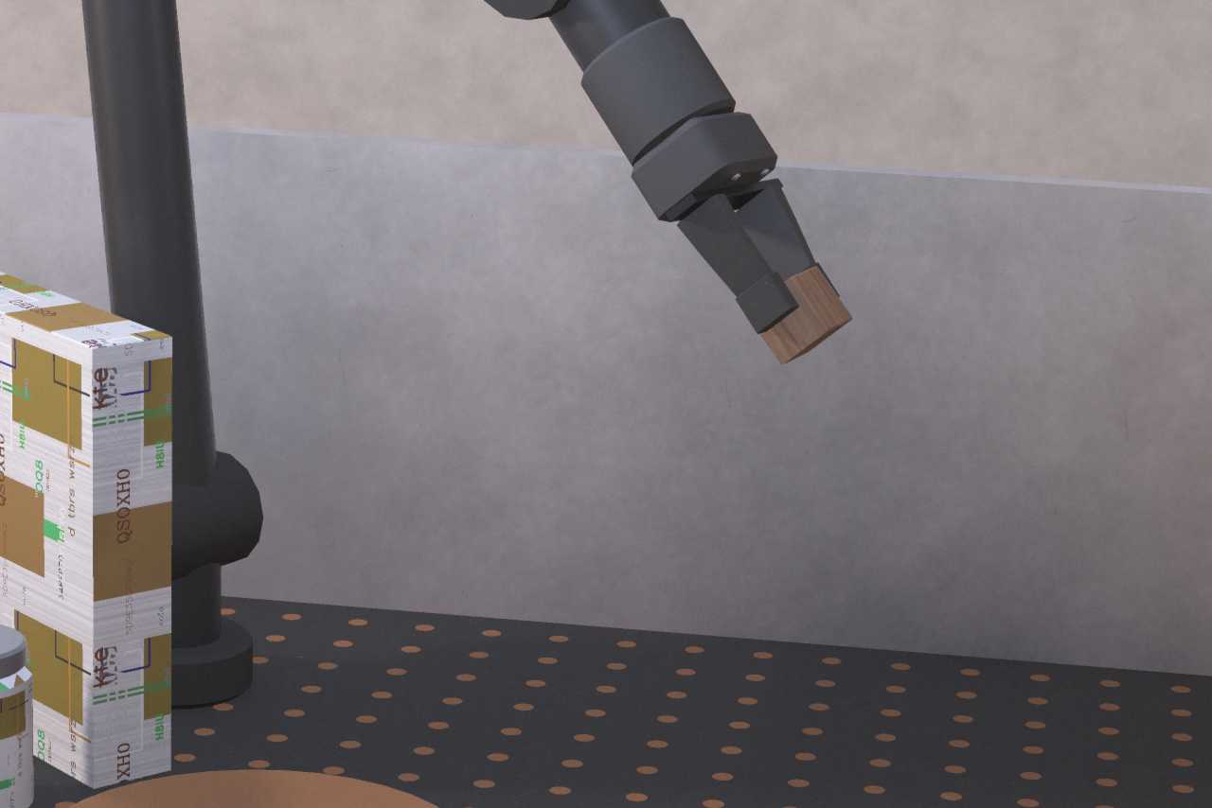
- Find the depth of the point at (x=690, y=131). No need to be exact. Spell it out.
- One hundred eighty-nine centimetres.
- Find the depth of the block near (x=808, y=317). No need to be exact. Spell it out.
- One hundred eighty-eight centimetres.
- Find the depth of the point at (x=181, y=791). No need to be exact. Spell it out.
- Two hundred three centimetres.
- Find the depth of the point at (x=219, y=423). No need to be exact. Spell it out.
- Two hundred forty-one centimetres.
- Find the depth of the point at (x=750, y=529). No need to be exact. Spell it out.
- Two hundred thirty-eight centimetres.
- Find the depth of the point at (x=778, y=165). No need to be exact. Spell it out.
- Two hundred thirty-two centimetres.
- Tell me how far into the scene the point at (x=227, y=476) sits, measured from the camera. No need to be exact. Spell it out.
- Two hundred twenty-three centimetres.
